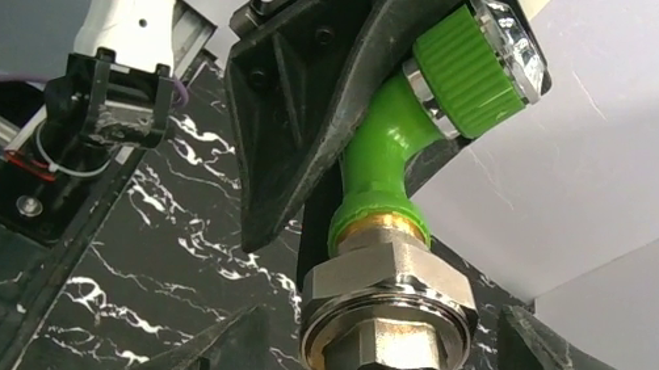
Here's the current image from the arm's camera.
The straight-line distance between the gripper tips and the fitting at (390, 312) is 3 cm.
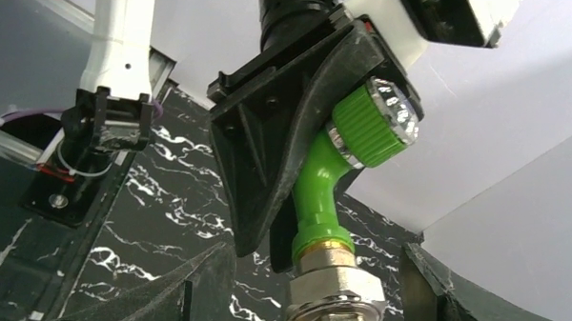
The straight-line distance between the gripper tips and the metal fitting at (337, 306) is 2 cm.
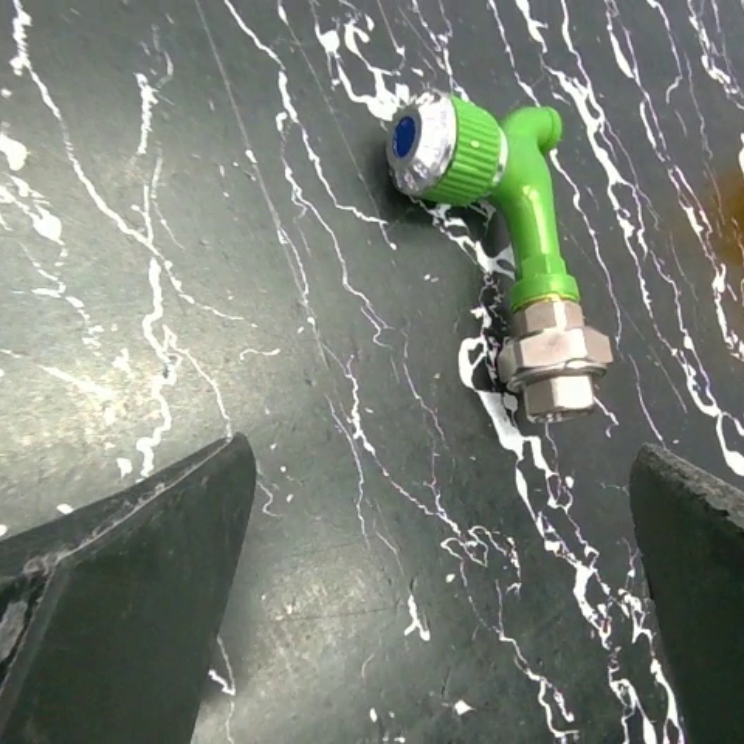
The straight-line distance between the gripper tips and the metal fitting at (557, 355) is 10 cm.
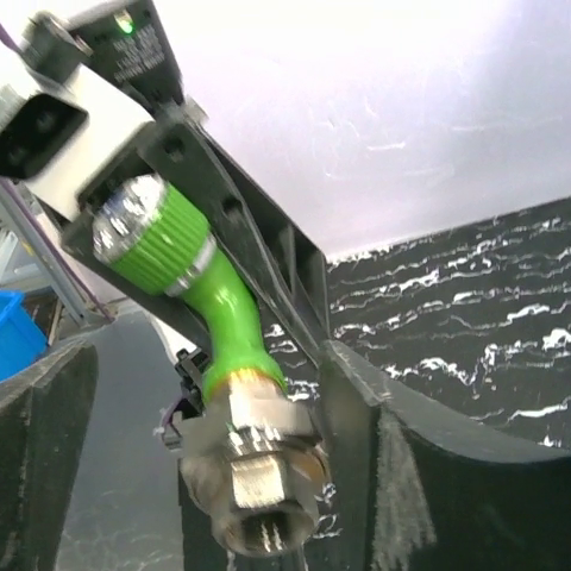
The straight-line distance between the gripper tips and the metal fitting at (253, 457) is 3 cm.
